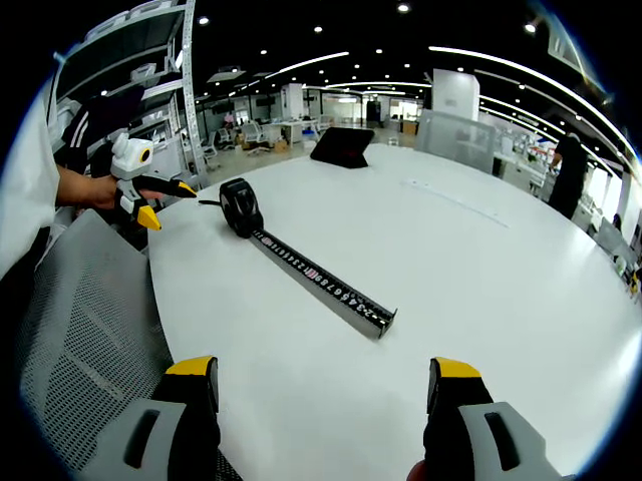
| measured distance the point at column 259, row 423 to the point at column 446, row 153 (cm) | 127 |
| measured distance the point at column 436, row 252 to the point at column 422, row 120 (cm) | 109 |
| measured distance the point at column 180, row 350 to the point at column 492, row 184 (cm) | 89 |
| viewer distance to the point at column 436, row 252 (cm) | 27 |
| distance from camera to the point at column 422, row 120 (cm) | 94 |
